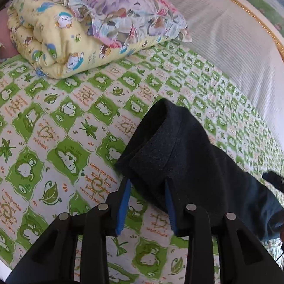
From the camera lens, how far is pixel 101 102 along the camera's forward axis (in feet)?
0.634

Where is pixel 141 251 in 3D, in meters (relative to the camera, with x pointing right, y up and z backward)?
(-0.002, -0.111, -0.105)

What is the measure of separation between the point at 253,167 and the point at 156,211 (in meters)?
0.376

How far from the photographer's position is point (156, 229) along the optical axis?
125mm

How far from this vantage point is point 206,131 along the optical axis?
0.268 meters

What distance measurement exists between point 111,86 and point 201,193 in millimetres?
217

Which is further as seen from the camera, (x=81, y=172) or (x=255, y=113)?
(x=255, y=113)

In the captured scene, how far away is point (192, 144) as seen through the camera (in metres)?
0.159

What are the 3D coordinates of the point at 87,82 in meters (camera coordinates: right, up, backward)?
(-0.094, 0.102, -0.202)

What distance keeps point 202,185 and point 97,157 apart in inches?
4.98

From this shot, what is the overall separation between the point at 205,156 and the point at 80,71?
23.2 centimetres

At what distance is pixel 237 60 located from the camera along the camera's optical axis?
1.219ft

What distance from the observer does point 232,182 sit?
18.5 cm

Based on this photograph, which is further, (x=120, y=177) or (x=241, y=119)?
(x=241, y=119)

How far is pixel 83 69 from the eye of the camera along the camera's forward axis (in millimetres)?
190

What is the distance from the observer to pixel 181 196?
9.1cm

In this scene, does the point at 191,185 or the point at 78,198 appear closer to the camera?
the point at 78,198

